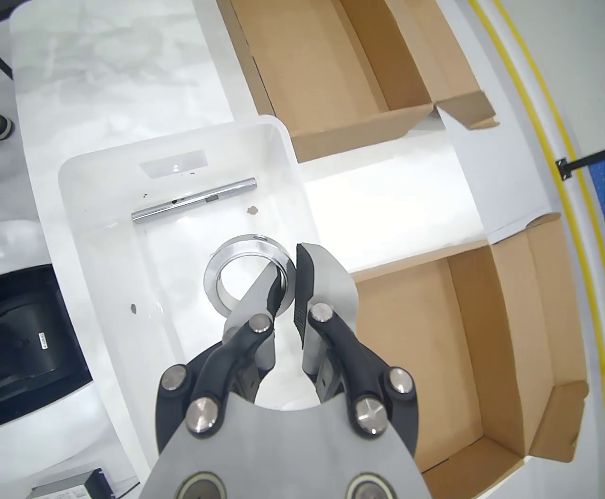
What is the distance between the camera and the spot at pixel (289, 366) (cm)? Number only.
28.7
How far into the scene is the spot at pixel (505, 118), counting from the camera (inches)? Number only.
45.4
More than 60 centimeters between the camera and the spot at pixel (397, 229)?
No.
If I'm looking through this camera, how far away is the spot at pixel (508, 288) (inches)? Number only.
11.2
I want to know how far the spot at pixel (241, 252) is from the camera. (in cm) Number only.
12.2
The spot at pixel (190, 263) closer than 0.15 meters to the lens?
No.
